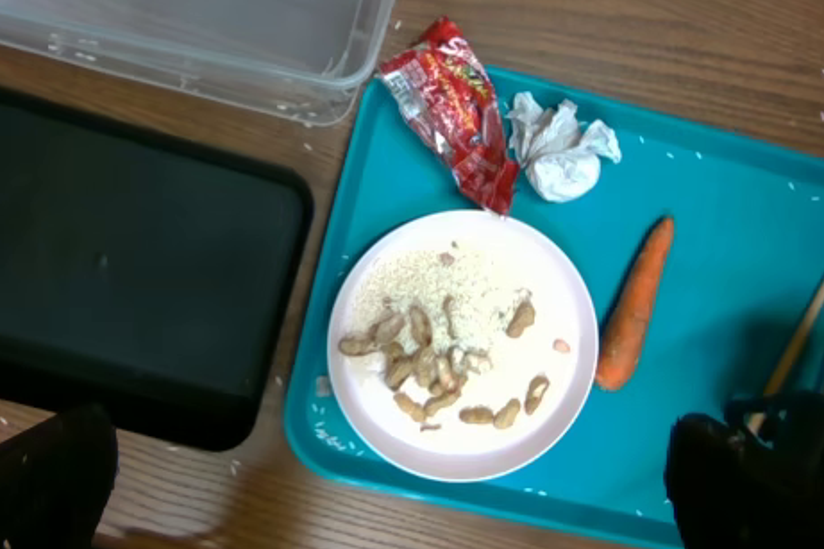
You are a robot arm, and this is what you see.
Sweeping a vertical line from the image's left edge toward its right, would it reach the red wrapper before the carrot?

yes

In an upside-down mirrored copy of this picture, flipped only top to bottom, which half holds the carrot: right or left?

right

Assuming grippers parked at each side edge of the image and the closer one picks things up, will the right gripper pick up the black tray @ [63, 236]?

no

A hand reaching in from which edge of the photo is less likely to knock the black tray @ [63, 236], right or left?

right

